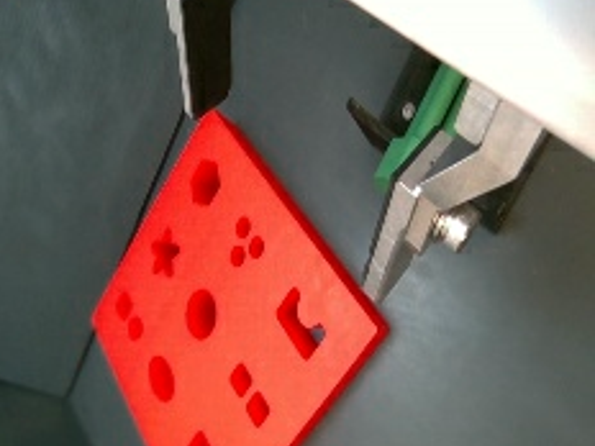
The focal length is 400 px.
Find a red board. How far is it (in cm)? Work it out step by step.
Position in the image: (226, 326)
Edges: (122, 264), (316, 420)
Span in pixels = sqrt((316 - 122)^2 + (420 - 264)^2) = 249 px
True span ≈ 24.3 cm
Depth = focal length * true span / span in pixels = 400 * 24.3 / 249 = 39.0 cm
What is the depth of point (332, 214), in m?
0.379
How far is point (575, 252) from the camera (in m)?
0.286
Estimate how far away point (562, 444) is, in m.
0.282
